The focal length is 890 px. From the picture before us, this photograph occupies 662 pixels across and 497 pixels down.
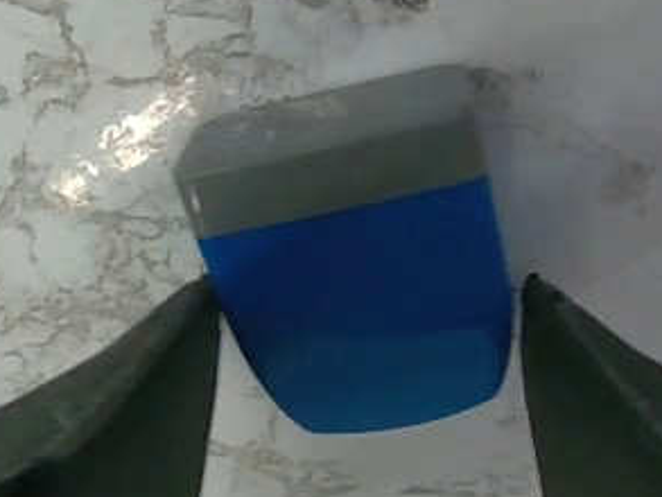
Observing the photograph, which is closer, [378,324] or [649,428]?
[649,428]

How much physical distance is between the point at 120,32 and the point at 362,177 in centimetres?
4.4

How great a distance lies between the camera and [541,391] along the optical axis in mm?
132

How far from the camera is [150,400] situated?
0.108 metres

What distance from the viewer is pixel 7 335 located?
0.535 feet

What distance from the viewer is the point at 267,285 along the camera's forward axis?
0.134m

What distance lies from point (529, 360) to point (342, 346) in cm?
3.0

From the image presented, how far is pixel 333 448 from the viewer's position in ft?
0.559

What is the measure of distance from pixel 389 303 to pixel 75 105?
5.9 cm

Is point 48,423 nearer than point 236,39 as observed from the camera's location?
Yes

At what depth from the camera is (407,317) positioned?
0.135m

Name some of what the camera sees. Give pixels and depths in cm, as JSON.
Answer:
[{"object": "blue-and-grey eraser", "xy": [349, 276], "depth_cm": 13.2}]

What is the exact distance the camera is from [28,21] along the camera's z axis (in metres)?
0.135

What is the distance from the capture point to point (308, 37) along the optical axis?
0.133 meters

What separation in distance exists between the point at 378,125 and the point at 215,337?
0.046 meters

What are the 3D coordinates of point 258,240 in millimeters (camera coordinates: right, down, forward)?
(-10, -1, 130)

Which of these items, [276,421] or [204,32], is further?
[276,421]

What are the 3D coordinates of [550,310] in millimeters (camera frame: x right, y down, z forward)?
(32, 9, 129)
